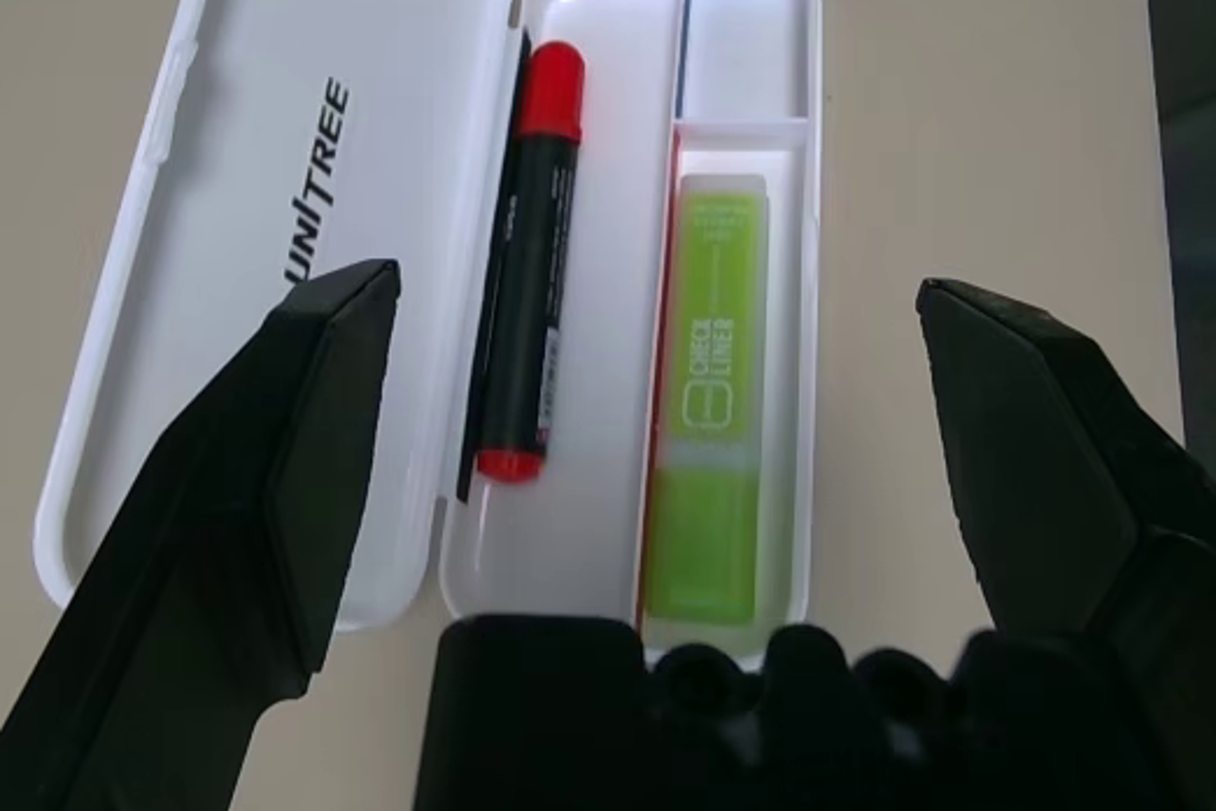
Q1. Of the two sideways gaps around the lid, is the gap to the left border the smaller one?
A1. Yes.

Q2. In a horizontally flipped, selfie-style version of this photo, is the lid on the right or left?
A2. Right.

